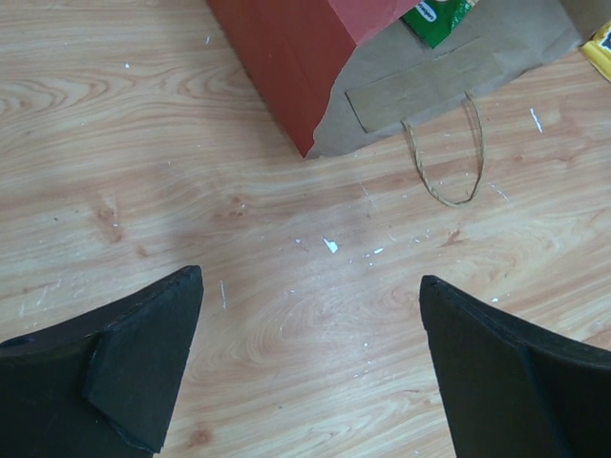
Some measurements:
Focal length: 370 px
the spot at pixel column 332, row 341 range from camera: 0.302 m
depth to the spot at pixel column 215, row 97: 0.292 m
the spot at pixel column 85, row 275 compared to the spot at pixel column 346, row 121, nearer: the spot at pixel column 85, row 275
